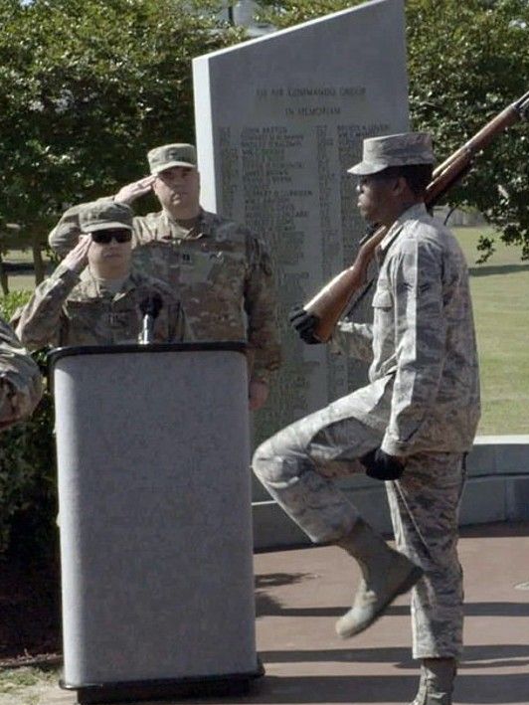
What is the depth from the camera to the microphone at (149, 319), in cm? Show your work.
Edges: (152, 295), (149, 344)
Actual size parallel to the image plane ≈ 19.8 cm
Size in the image = √((152 − 149)² + (344 − 295)²) = 49 px
Focal length ≈ 3060 px
Distance = focal length × actual size / size in the image = 3060 × 19.8 / 49 = 1236.5 cm
